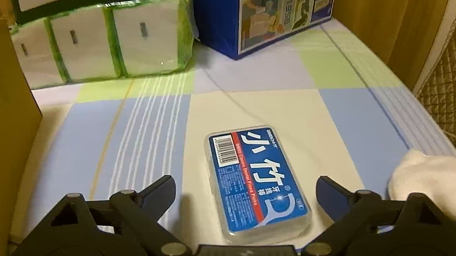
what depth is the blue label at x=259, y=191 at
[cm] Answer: 14.5 cm
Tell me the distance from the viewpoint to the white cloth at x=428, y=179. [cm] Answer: 13.8 cm
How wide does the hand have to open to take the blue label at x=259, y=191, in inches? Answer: 1.9 in
